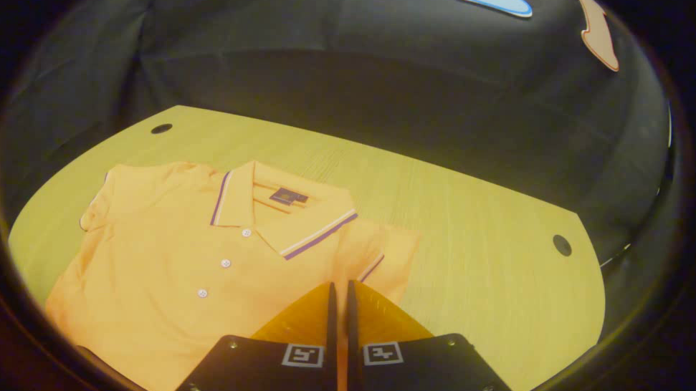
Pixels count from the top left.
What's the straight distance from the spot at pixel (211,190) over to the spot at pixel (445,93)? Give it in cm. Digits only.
39.3
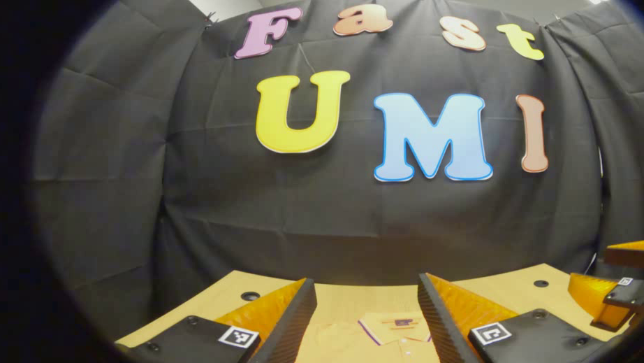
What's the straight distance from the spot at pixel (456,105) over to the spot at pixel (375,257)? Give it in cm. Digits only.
63.2
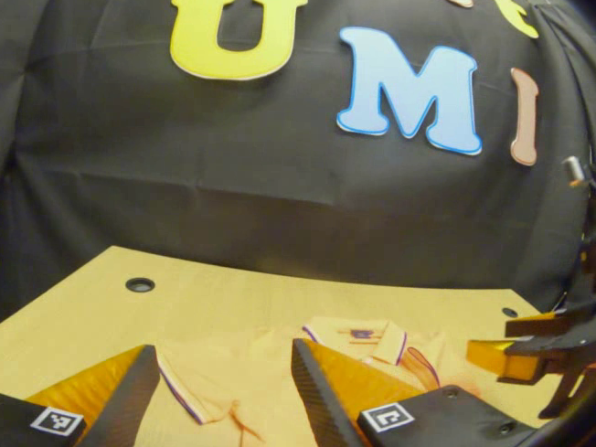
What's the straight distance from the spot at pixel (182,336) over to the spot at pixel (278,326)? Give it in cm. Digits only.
16.1
